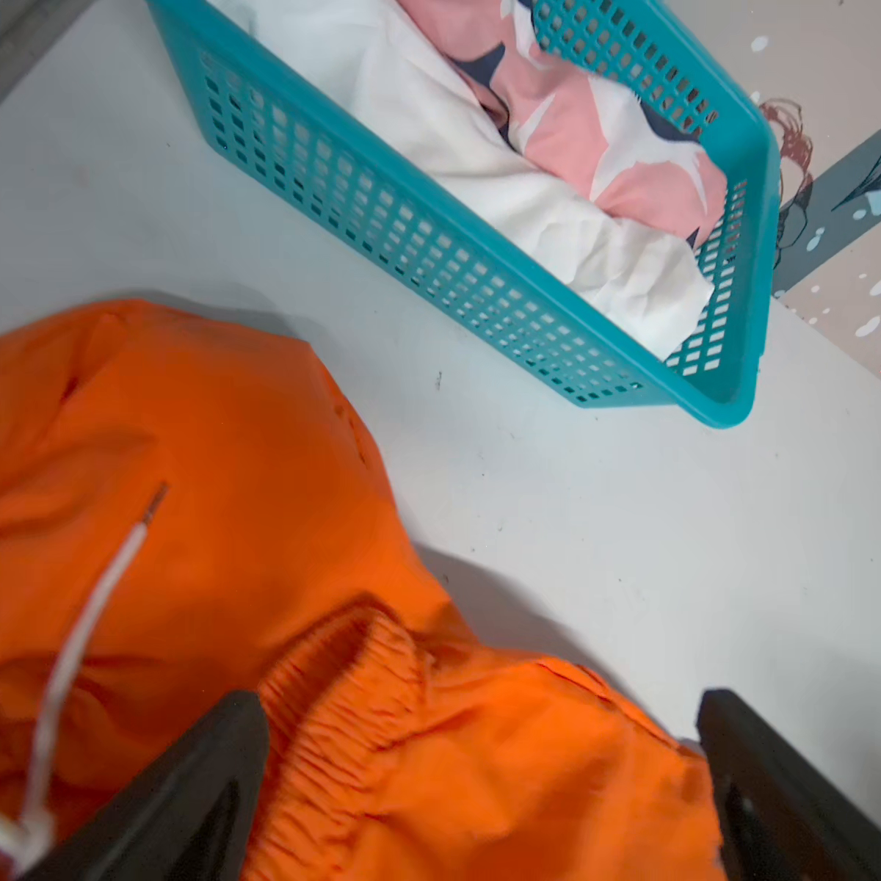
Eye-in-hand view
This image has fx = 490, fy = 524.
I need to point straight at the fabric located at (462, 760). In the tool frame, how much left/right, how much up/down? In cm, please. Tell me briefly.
Shift 1.1cm left and 13.2cm down.
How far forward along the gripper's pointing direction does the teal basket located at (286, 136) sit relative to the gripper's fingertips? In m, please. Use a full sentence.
To be level with the teal basket located at (286, 136), the gripper must still advance 0.192m.
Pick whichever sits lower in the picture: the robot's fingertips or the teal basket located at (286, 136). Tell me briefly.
The robot's fingertips are lower in the picture.
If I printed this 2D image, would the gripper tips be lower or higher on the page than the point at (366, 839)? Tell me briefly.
The gripper tips are higher in the 2D image.
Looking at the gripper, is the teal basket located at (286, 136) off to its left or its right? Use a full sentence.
To reach the teal basket located at (286, 136), the hand has to go left.
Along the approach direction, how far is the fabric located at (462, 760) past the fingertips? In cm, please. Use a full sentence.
The remaining forward travel before the fingers are even with the fabric located at (462, 760) is 7.1cm.
